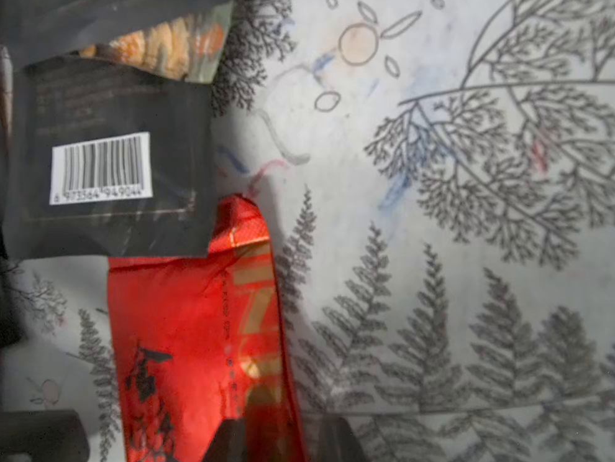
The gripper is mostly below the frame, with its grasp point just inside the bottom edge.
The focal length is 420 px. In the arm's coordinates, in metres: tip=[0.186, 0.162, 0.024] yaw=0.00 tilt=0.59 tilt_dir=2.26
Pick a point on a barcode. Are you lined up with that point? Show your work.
Barcode: pixel (110, 165)
Going straight down, the gripper lands at: (291, 430)
Offset right in the image ≈ -0.052 m
Offset up in the image ≈ 0.059 m
Image right, in the arm's axes = (cos(yaw), sin(yaw)) = (cos(0.00), sin(0.00)) = (1.000, 0.000)
Image up, in the arm's axes = (-sin(yaw), cos(yaw)) = (0.000, 1.000)
Move = offset right × image right + offset up × image up = -0.052 × (1.000, 0.000) + 0.059 × (0.000, 1.000) = (-0.052, 0.059) m
Target = tip + move = (0.186, 0.162) + (-0.052, 0.059) = (0.134, 0.221) m
Distance to move = √((-0.052)² + 0.059²) = 0.079 m
Lined up (within 0.02 m)? 0.079 ≥ 0.02, so no
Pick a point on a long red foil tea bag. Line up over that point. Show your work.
Long red foil tea bag: pixel (200, 345)
Going straight down, the gripper lands at: (291, 430)
Offset right in the image ≈ -0.024 m
Offset up in the image ≈ 0.016 m
Image right, in the arm's axes = (cos(yaw), sin(yaw)) = (cos(0.00), sin(0.00)) = (1.000, 0.000)
Image up, in the arm's axes = (-sin(yaw), cos(yaw)) = (0.000, 1.000)
Move = offset right × image right + offset up × image up = -0.024 × (1.000, 0.000) + 0.016 × (0.000, 1.000) = (-0.024, 0.016) m
Target = tip + move = (0.186, 0.162) + (-0.024, 0.016) = (0.162, 0.178) m
Distance to move = √((-0.024)² + 0.016²) = 0.029 m
Lined up before the move (within 0.02 m)? 0.029 ≥ 0.02, so no
